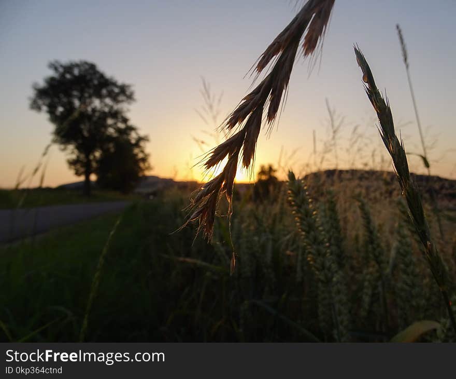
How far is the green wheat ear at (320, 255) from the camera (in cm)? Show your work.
Edge pixels: (292, 171), (337, 341)
Actual size ≈ 18.0 cm
Size in pixels = √((337 - 292)² + (341 - 171)²) = 176 px
Focal length ≈ 290 px
Depth = focal length × actual size / size in pixels = 290 × 18.0 / 176 = 29.7 cm
